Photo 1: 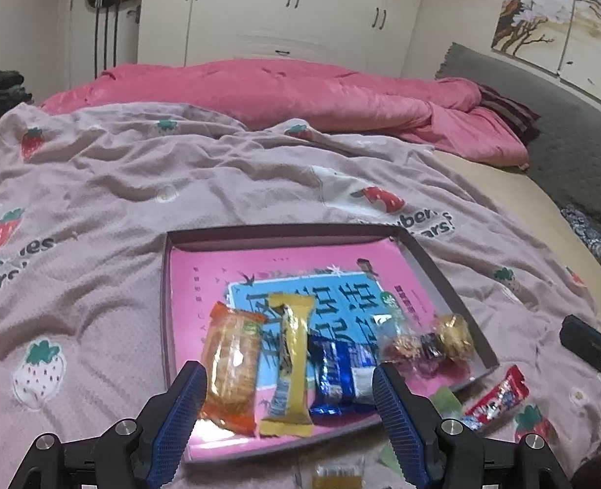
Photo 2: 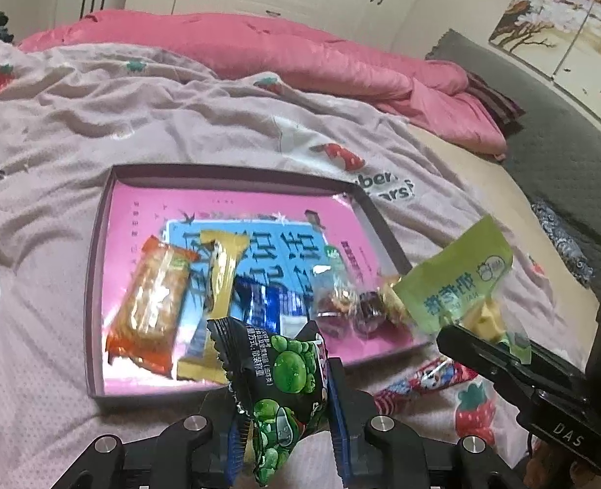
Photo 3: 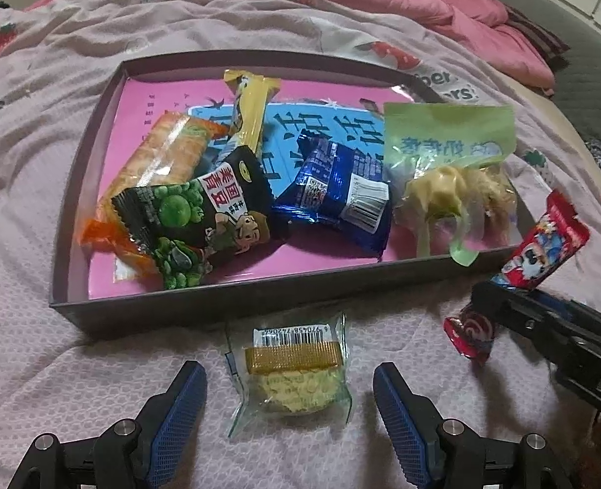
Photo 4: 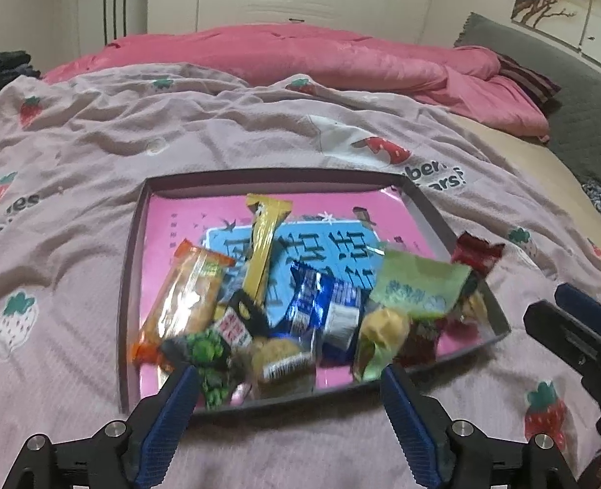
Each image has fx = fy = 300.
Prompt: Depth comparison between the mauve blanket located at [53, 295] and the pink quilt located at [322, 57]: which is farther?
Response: Farther: the pink quilt

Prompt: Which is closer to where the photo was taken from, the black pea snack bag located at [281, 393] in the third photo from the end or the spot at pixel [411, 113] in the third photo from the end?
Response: The nearer one is the black pea snack bag located at [281, 393] in the third photo from the end.

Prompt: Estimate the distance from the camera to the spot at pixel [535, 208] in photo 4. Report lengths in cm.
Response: Depth: 41.5 cm.

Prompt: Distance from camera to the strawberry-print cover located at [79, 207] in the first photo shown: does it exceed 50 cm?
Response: no

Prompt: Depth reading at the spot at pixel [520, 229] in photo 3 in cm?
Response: The depth is 19.8 cm.

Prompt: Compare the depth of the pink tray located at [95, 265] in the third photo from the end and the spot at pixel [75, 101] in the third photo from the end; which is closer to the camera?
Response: It's the pink tray located at [95, 265] in the third photo from the end.

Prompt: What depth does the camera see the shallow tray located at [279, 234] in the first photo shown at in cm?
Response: It's about 34.4 cm away.

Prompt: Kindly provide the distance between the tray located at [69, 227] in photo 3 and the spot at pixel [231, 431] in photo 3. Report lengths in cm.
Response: I'd say 11.6 cm.

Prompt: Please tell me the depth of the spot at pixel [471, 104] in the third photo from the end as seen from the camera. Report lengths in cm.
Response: 126.1 cm from the camera.

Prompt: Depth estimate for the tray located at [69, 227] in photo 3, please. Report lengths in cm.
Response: The depth is 10.9 cm.

